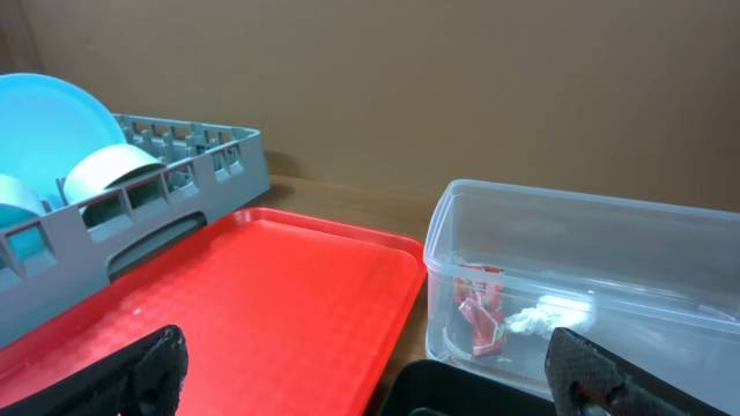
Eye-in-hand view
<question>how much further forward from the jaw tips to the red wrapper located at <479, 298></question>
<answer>approx. 150 mm</answer>
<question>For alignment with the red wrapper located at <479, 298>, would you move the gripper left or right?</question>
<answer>right</answer>
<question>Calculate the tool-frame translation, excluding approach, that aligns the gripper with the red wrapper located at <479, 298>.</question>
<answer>82 mm right; 104 mm down</answer>
